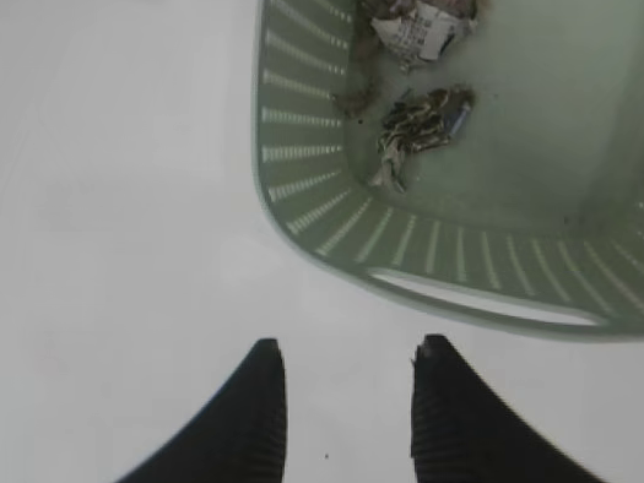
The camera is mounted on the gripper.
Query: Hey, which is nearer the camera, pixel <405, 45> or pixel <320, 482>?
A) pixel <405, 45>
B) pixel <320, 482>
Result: A)
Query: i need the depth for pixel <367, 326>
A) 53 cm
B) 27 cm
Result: B)
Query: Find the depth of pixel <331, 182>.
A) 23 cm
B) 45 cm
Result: A)
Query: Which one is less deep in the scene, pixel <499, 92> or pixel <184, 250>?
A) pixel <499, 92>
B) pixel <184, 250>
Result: A)
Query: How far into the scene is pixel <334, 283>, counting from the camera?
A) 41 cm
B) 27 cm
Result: B)
